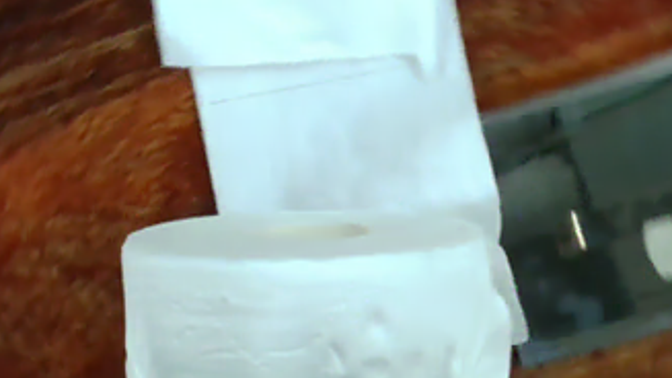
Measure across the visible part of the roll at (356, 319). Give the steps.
True size ≈ 9.7 cm
Opposite edges: (125, 324), (507, 317)
Size in the image = √((507 − 125)² + (324 − 317)²) = 382 px
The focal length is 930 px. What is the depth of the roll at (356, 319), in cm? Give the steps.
Depth = focal length × true size / size in the image = 930 × 9.7 / 382 = 23.6 cm
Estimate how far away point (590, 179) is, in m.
0.366
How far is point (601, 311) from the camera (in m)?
0.368
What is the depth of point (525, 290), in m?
0.367
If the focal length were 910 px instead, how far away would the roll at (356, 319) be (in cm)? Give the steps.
Depth = focal length × true size / size in the image = 910 × 9.7 / 382 = 23.1 cm
